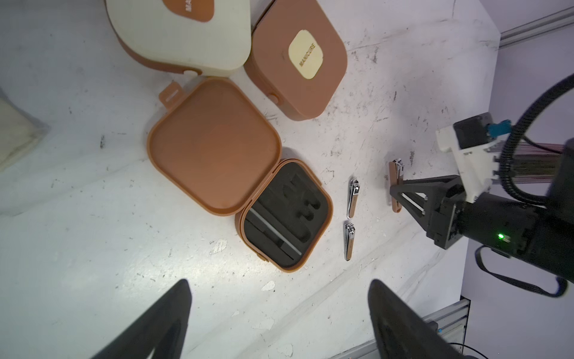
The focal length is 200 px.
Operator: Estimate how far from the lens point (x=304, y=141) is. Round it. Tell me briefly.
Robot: Roughly 26 cm from the viewpoint.
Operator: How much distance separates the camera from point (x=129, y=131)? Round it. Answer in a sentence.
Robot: It's 17 cm away.
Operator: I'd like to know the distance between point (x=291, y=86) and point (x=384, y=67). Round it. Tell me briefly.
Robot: About 21 cm apart.
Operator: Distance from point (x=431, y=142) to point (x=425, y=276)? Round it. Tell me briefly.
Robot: About 28 cm apart.
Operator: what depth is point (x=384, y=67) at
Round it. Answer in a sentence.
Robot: The depth is 33 cm.
